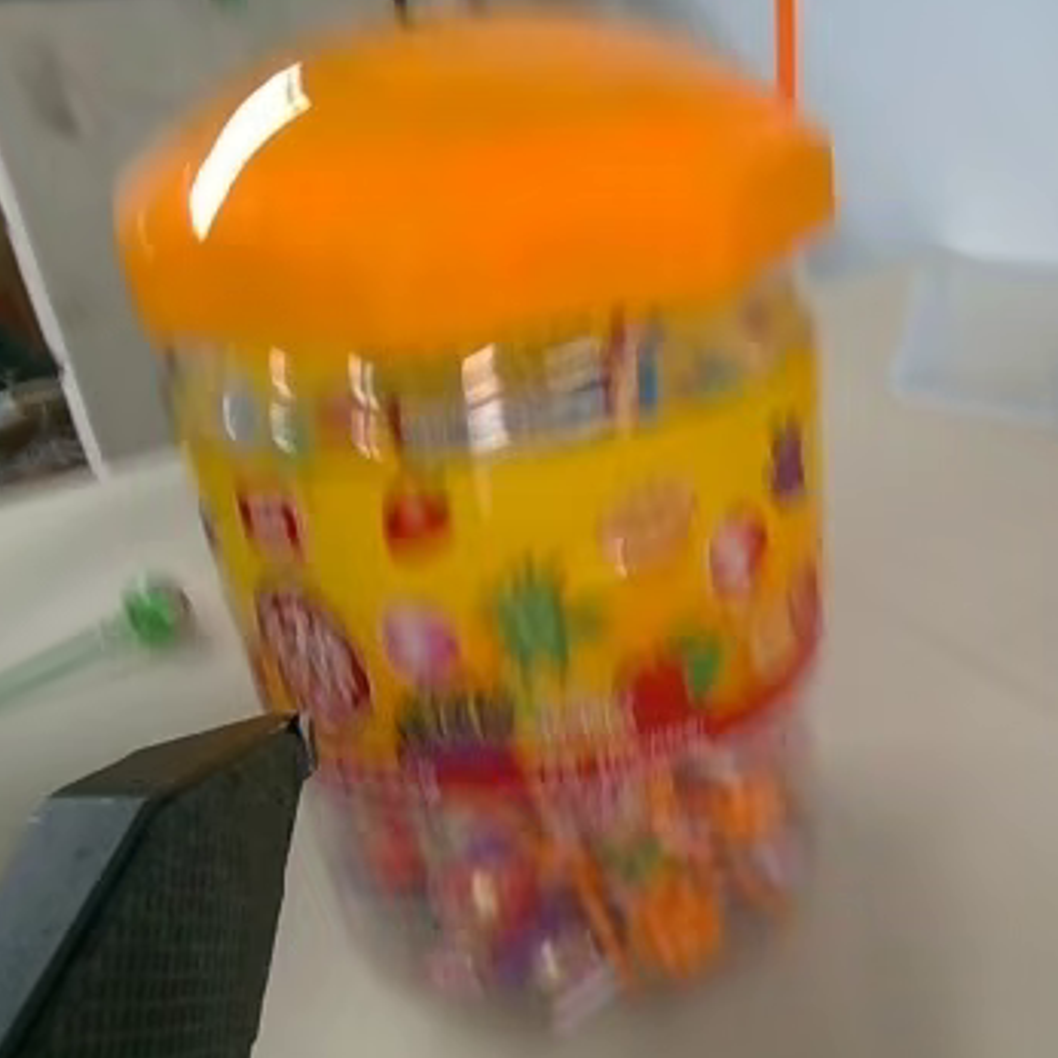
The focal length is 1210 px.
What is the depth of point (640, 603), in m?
0.23
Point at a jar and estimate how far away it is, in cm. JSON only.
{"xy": [460, 270], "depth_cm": 19.3}
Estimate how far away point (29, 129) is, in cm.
93.6
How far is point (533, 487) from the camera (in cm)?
21.3
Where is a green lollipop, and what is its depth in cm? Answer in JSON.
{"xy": [154, 622], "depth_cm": 45.3}
